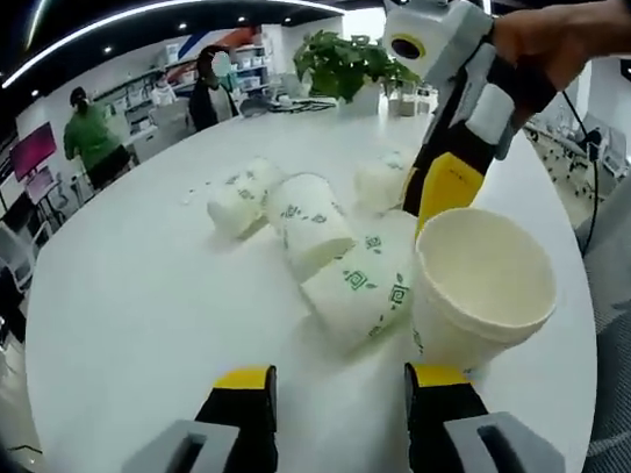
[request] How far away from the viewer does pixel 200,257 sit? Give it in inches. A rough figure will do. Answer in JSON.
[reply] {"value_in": 10}
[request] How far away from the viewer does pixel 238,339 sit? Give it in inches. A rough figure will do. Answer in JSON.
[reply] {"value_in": 7}
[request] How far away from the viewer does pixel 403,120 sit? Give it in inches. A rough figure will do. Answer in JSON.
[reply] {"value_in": 25}
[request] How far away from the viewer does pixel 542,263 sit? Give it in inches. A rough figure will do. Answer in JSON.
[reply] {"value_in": 3}
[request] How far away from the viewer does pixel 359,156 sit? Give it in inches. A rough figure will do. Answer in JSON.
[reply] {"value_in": 17}
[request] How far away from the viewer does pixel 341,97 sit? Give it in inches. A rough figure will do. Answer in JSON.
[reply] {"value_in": 27}
